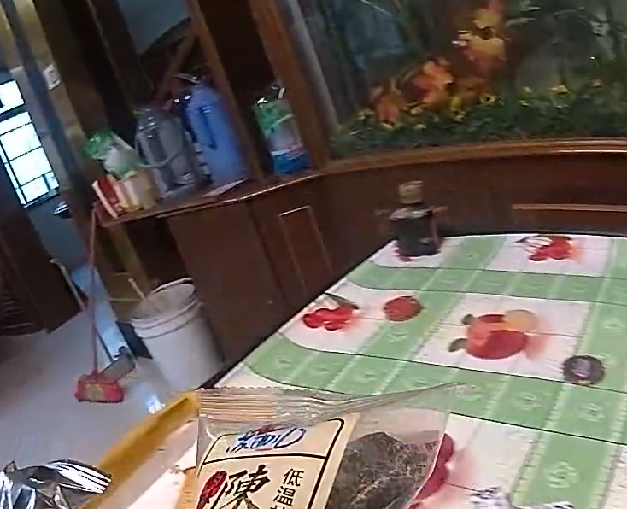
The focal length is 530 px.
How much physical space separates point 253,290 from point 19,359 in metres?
2.350

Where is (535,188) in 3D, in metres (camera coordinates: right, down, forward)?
(0.545, -0.190, 1.234)

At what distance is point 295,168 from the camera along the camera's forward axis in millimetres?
1642

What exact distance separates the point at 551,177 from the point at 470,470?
1.059 metres

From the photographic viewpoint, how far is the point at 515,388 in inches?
15.07

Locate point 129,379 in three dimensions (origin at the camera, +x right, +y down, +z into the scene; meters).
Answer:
(-0.875, 0.567, 2.337)

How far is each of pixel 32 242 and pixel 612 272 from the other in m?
3.834

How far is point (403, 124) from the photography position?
143.2cm

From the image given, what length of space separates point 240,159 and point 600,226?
3.666 feet

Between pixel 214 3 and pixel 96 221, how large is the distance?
1128 millimetres

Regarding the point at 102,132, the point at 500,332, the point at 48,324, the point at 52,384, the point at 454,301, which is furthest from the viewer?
the point at 48,324

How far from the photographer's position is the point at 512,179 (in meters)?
1.262

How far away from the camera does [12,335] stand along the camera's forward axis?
12.179 feet

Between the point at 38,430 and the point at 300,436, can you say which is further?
the point at 38,430

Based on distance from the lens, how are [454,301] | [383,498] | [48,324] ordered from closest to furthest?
[383,498], [454,301], [48,324]

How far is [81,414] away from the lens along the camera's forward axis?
2172 millimetres

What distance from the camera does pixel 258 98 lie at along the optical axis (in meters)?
1.661

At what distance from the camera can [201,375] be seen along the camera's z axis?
2068 mm

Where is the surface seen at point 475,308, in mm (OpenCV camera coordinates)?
(164, 50, 518)

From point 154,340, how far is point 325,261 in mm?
810

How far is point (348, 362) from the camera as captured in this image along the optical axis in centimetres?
49.1

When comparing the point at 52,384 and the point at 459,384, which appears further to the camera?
the point at 52,384
